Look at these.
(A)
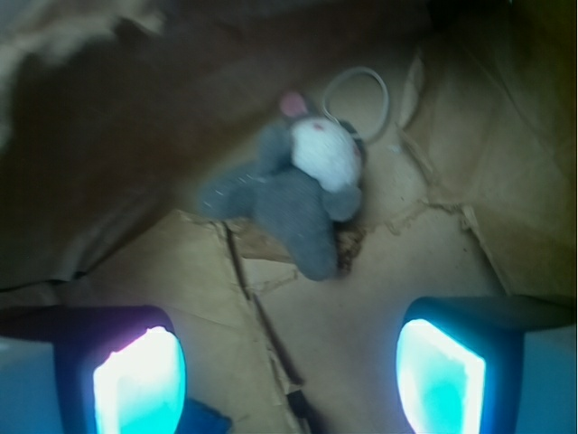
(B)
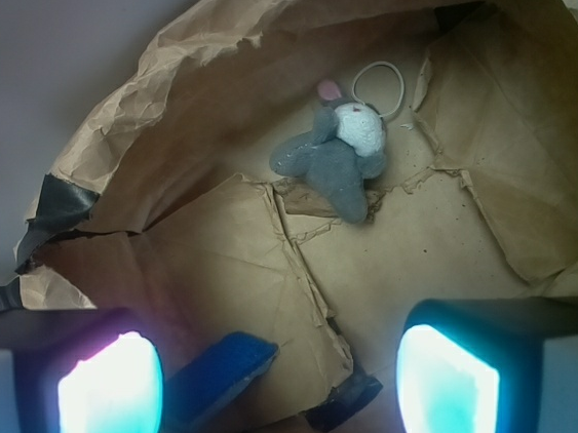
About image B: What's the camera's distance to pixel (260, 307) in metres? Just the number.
0.213
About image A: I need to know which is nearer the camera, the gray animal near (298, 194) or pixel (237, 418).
gray animal near (298, 194)
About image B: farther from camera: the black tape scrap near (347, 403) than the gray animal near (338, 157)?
yes
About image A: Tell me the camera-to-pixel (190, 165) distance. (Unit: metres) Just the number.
0.155
